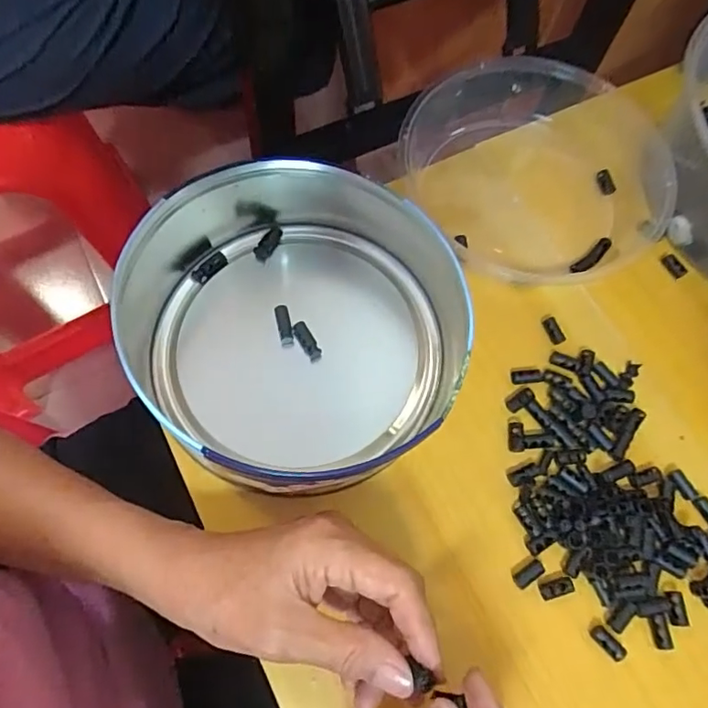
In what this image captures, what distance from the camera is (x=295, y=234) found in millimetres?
382

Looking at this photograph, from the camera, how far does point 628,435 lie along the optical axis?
0.340 meters

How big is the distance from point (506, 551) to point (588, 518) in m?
0.052

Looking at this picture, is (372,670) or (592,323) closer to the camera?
(372,670)

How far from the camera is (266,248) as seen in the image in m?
0.372

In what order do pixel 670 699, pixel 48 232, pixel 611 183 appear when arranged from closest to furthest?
pixel 670 699
pixel 611 183
pixel 48 232

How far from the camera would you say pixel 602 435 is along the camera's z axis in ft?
1.111

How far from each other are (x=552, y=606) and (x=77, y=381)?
2.608ft

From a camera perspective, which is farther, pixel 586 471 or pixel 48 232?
pixel 48 232

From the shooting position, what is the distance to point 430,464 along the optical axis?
33.1 cm

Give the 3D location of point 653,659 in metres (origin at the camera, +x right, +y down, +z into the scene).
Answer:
(0.167, 0.170, 0.295)

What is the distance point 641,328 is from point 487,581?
0.202m

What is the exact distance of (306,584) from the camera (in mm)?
244

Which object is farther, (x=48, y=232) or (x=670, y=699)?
(x=48, y=232)

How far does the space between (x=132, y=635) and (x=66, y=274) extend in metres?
0.812

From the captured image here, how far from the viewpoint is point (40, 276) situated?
38.65 inches

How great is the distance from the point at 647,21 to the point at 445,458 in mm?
530

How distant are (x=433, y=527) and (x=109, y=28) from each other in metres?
0.512

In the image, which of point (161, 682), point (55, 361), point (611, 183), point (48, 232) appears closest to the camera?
point (161, 682)

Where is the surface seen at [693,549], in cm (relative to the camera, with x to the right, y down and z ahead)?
(20.2, 11.6, 31.6)

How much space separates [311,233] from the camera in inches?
15.04

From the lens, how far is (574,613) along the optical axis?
0.997 feet

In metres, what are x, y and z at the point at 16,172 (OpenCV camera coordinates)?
(-0.349, -0.187, 0.547)
